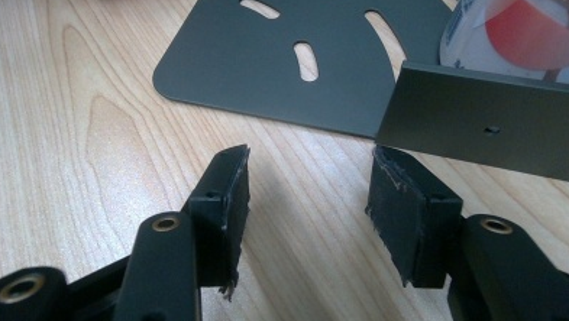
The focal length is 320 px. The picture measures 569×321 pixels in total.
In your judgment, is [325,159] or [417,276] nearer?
[417,276]

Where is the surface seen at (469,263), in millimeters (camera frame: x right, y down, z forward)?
(36, 20, 62)

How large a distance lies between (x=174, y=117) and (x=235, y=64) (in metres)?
0.04

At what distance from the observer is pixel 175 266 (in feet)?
0.17

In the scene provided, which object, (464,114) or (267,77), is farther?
(267,77)

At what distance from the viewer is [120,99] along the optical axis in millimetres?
139

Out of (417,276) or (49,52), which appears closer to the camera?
(417,276)

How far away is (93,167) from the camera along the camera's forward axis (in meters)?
0.12

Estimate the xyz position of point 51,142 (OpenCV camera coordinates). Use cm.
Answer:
(-9.8, -0.8, 12.9)

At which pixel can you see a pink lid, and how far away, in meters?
[516,28], 0.090 meters

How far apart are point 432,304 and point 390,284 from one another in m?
0.01

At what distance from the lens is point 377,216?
0.328 ft

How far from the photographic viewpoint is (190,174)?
12.0cm

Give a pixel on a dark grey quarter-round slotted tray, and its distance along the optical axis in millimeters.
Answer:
(262,64), 143 millimeters

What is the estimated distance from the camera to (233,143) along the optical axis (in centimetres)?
12.5

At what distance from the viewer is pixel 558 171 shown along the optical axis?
10.8 cm

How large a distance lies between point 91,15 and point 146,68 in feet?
0.19

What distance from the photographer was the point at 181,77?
14.1 centimetres

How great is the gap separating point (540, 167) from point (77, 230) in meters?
0.16
